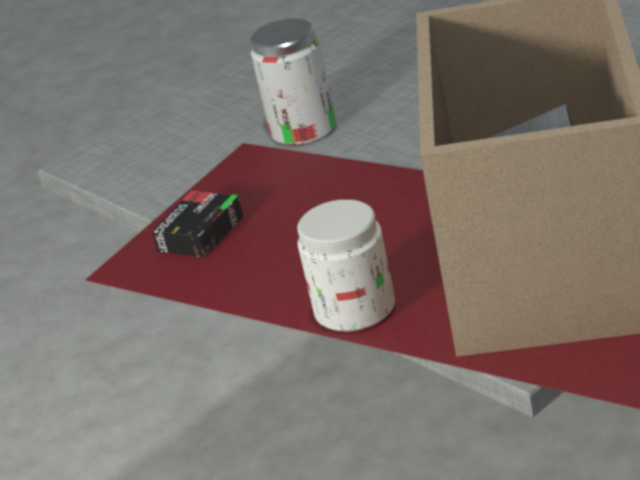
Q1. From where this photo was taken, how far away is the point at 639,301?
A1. 1.34 m

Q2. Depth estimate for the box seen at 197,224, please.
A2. 1.62 m

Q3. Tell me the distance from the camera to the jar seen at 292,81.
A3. 1.75 m

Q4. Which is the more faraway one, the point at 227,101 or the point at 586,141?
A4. The point at 227,101

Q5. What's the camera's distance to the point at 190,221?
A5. 1.63 m

